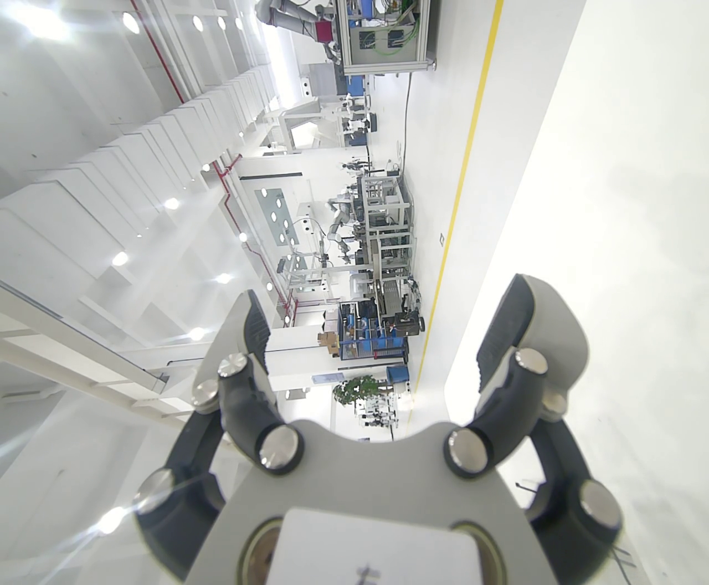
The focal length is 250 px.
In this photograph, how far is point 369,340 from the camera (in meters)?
6.179

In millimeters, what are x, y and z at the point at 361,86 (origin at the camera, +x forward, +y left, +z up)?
(10373, 611, 7887)

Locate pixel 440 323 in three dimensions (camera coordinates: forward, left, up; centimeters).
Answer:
(322.4, -84.5, -64.4)

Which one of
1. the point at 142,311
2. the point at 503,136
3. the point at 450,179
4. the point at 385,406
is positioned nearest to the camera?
the point at 503,136

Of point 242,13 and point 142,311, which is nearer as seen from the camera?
point 142,311

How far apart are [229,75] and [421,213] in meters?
13.028

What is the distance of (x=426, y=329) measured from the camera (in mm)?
4017

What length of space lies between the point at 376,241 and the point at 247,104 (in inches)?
475.18

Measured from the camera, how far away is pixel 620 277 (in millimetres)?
223

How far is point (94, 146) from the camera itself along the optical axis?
773.3 cm

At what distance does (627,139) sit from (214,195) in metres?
14.439

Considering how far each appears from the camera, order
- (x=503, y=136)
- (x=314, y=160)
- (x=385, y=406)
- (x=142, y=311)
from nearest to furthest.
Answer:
1. (x=503, y=136)
2. (x=142, y=311)
3. (x=385, y=406)
4. (x=314, y=160)

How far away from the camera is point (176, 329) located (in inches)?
344.95

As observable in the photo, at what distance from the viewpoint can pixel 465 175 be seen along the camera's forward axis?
81.78 inches

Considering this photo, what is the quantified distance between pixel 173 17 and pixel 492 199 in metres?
13.484

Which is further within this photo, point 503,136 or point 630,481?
point 503,136

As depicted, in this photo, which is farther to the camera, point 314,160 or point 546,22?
point 314,160

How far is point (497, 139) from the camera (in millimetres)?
1567

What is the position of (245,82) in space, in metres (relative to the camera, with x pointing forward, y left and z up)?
(11.274, 5.949, 8.752)

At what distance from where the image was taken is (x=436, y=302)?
3333mm

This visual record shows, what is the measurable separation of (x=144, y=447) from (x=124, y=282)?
192.54 inches

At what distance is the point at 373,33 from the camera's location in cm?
236.0

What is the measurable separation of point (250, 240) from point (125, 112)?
20.356 feet
